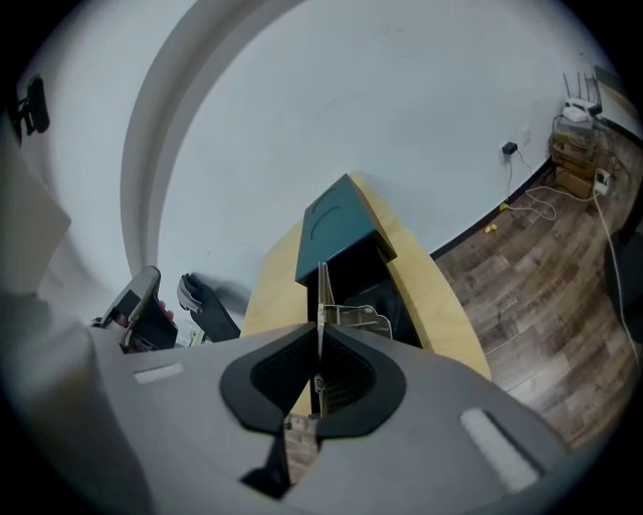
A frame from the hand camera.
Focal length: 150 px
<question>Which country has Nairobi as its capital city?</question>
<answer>Nairobi is the capital city of Kenya.</answer>
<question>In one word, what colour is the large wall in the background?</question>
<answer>White</answer>
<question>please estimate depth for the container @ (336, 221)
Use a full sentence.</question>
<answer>The container @ (336, 221) appears at a camera distance of 0.261 m.</answer>
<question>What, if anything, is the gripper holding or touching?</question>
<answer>The gripper appears to have a thin, light-coloured wire-like object between its jaws.</answer>
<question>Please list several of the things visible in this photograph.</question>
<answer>Gripper, table, box, wall, cables, router, wooden floor</answer>
